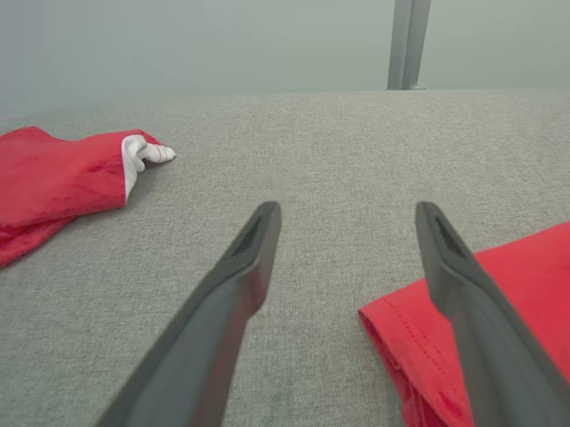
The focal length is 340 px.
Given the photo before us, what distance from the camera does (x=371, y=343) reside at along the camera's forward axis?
16.7 centimetres

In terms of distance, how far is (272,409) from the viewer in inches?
6.10

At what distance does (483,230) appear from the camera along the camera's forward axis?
0.673 ft

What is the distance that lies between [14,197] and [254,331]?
0.584 feet

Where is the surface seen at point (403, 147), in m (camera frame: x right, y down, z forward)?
(0.100, -0.057, 0.277)

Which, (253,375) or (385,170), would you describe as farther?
(385,170)

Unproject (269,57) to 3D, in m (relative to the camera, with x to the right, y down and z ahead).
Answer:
(-0.027, -0.273, 0.591)

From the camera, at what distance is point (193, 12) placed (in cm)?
55.2

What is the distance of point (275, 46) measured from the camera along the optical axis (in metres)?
0.578

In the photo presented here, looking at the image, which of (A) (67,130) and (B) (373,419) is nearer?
(B) (373,419)

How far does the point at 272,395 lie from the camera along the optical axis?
0.520 feet

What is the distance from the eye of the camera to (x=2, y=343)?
191mm

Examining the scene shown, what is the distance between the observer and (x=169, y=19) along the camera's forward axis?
56.1cm

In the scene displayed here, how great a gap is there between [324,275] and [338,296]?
0.62 inches

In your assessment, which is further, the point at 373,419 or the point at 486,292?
the point at 373,419

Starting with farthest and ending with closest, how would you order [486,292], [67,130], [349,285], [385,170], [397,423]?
1. [67,130]
2. [385,170]
3. [349,285]
4. [397,423]
5. [486,292]

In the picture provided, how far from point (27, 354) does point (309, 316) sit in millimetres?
140

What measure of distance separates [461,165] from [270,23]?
0.439m

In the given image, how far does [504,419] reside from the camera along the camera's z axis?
5.4cm

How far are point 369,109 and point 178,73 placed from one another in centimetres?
42.5

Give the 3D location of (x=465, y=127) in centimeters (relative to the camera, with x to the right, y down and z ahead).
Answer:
(16.6, -7.9, 29.1)

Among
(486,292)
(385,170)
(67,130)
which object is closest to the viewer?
(486,292)

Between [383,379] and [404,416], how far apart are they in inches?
0.68
